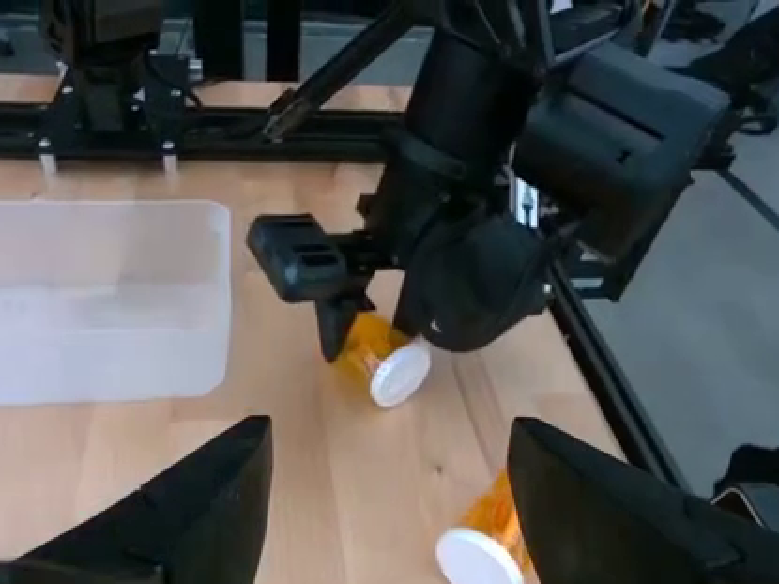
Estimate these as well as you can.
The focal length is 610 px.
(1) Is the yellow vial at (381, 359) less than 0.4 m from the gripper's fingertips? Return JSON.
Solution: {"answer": true}
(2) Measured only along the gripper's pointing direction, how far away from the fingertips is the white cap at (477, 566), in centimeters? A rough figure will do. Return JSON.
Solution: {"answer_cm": 14}
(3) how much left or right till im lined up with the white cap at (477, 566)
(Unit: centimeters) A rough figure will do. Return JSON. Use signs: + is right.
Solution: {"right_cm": 6}
